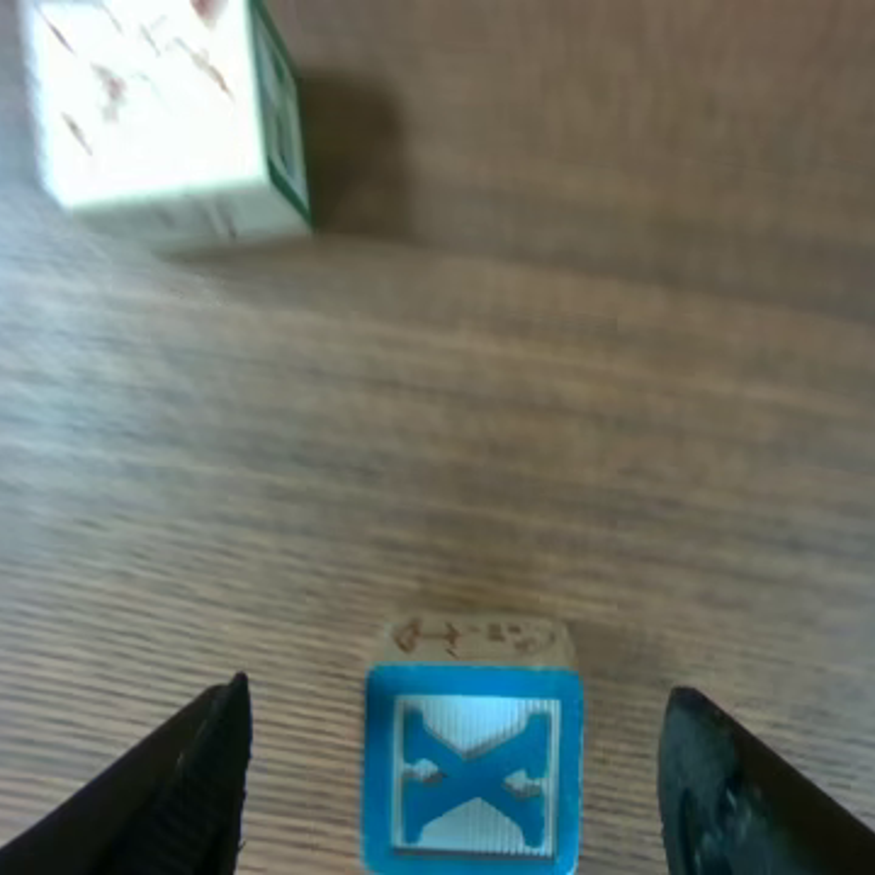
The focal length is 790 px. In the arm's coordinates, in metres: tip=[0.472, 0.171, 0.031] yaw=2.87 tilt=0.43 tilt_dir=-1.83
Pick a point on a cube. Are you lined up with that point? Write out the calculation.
Cube: at (475, 703)
Where the gripper would land: (453, 701)
Gap right in the picture: about 0.002 m
Gap up in the picture: about 0.000 m
Picture right, in the arm's axes = (cos(yaw), sin(yaw)) = (cos(2.87), sin(2.87)) = (-0.963, 0.268)
Picture up, in the arm's axes = (-sin(yaw), cos(yaw)) = (-0.268, -0.963)
Move = gap right * picture right + gap up * picture up = 0.002 * (-0.963, 0.268) + 0.000 * (-0.268, -0.963) = (-0.002, 0.001) m
Target = tip + move = (0.472, 0.171) + (-0.002, 0.001) = (0.470, 0.172) m
Length of the move = sqrt((-0.002)^2 + 0.001^2) = 0.002 m
Lined up (within 0.02 m)? 0.002 < 0.02, so yes
